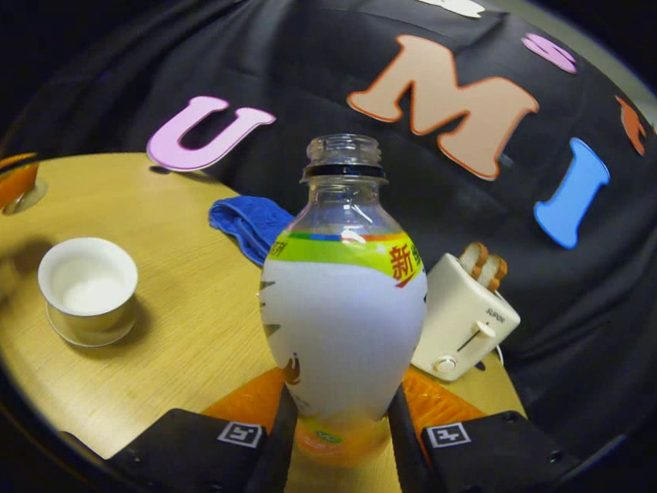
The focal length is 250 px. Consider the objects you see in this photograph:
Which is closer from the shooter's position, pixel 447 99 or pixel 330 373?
pixel 330 373

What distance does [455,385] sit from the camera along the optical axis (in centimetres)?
32.6

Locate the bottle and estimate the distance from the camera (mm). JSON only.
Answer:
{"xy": [343, 313], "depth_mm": 69}

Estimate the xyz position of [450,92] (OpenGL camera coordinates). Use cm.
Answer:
(25.3, 39.0, -38.8)

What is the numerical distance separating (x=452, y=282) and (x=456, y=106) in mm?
423

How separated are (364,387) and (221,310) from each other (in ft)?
0.676

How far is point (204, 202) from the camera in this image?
0.473 meters

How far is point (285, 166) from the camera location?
551 mm

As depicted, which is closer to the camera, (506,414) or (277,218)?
(506,414)

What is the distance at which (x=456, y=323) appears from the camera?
0.293 m

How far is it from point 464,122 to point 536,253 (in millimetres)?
381

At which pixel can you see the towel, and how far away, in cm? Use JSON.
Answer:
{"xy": [248, 223], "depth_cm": 40.5}

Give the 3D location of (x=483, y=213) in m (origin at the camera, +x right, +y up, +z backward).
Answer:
(0.335, 0.086, -0.458)

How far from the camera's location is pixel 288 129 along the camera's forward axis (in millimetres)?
516

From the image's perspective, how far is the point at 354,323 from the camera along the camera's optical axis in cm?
7.0

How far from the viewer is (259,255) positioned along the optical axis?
38.2 cm

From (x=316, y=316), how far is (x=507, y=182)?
0.553 m

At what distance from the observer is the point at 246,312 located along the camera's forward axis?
0.254 meters

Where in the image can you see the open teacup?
(88,283)

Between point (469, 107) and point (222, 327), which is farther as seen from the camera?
point (469, 107)
